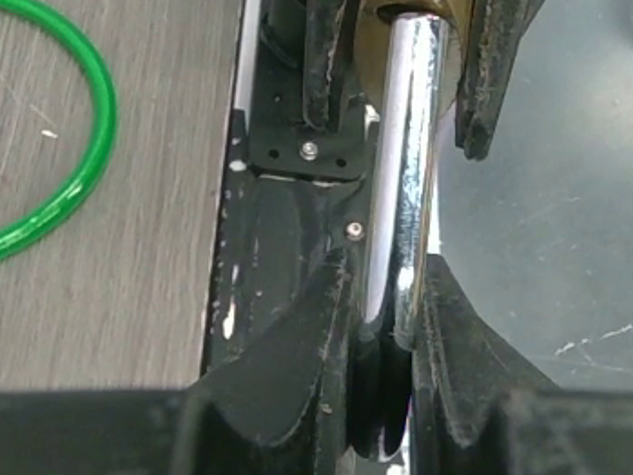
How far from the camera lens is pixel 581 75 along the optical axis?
544mm

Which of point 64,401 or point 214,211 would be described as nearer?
point 64,401

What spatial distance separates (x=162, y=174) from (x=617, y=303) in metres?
0.284

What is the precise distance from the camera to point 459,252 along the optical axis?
46.7 centimetres

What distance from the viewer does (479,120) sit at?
12.3cm

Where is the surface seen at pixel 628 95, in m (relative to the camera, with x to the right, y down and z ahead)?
(0.228, -0.104, 0.546)

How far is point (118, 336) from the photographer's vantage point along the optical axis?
1.349 ft

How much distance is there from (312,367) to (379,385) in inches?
0.86

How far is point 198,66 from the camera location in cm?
48.3

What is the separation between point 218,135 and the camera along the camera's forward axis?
0.467 metres

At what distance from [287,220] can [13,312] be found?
0.148 m

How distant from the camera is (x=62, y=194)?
1.385 ft

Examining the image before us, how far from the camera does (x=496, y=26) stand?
0.117 metres

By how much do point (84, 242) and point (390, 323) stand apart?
1.126 ft

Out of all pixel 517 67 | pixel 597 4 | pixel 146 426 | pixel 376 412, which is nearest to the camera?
pixel 146 426

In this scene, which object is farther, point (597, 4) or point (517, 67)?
point (597, 4)

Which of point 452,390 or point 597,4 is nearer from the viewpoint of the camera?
point 452,390

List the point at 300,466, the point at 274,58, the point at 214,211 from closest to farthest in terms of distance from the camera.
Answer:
1. the point at 300,466
2. the point at 214,211
3. the point at 274,58

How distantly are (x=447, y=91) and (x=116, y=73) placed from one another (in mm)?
385

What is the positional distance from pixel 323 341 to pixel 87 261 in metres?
0.346

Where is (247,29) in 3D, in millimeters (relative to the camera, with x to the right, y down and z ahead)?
(-43, -134, 500)

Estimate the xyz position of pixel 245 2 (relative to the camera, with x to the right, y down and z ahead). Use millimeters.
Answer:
(-46, -154, 509)

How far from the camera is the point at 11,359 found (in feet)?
1.304
